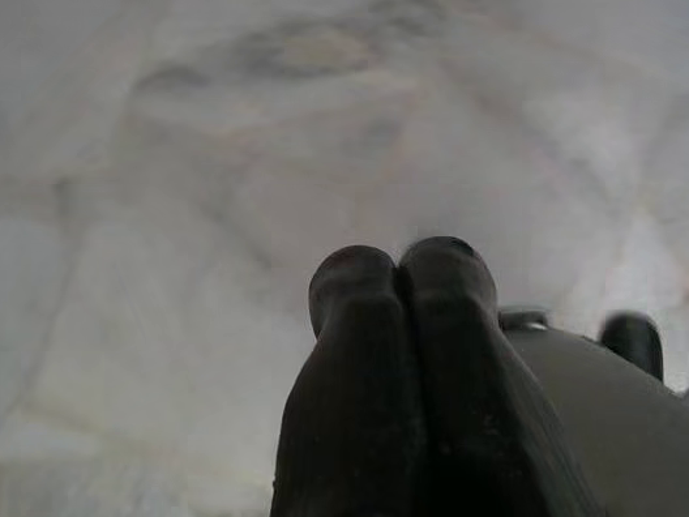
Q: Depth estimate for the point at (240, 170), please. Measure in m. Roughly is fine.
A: 0.62 m.
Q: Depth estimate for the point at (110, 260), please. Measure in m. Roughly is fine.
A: 0.63 m.
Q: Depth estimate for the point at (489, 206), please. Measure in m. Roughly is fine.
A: 0.62 m.
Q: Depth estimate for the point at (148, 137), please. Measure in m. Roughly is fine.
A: 0.63 m.
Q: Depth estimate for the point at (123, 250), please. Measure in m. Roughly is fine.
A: 0.63 m.
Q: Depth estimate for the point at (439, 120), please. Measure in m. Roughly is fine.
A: 0.62 m.
